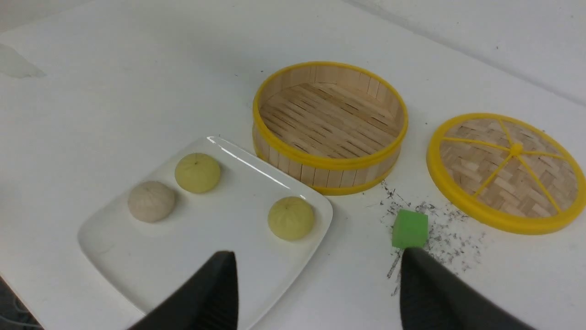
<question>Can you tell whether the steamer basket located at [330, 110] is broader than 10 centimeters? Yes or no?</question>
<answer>Yes.</answer>
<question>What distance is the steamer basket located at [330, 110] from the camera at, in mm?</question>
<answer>Around 642 millimeters.</answer>
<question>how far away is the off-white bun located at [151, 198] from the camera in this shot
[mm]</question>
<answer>Depth: 492 millimeters.</answer>
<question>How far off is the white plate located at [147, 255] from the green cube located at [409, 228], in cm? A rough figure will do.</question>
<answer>I'd say 31 centimeters.</answer>
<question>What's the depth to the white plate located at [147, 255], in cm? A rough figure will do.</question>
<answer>Approximately 48 centimeters.</answer>
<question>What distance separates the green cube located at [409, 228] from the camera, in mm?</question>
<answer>Looks like 494 millimeters.</answer>
